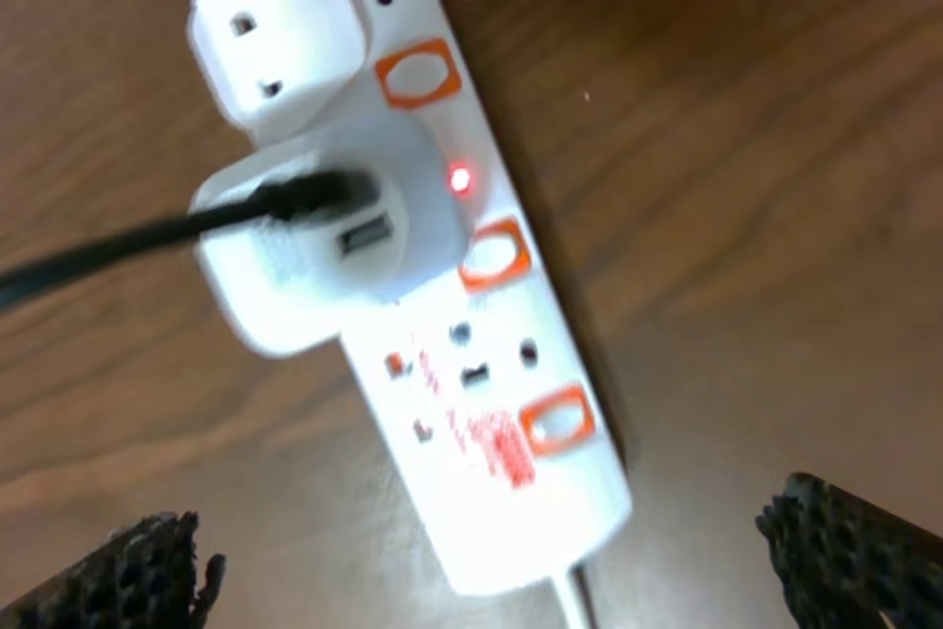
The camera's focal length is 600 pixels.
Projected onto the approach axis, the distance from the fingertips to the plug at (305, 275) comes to 6.4cm.
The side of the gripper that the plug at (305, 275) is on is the left.
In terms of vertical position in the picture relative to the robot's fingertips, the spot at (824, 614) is further down.
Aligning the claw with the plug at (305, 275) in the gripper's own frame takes 3.8cm to the left and 2.3cm up.
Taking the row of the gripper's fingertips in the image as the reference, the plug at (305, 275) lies above it.
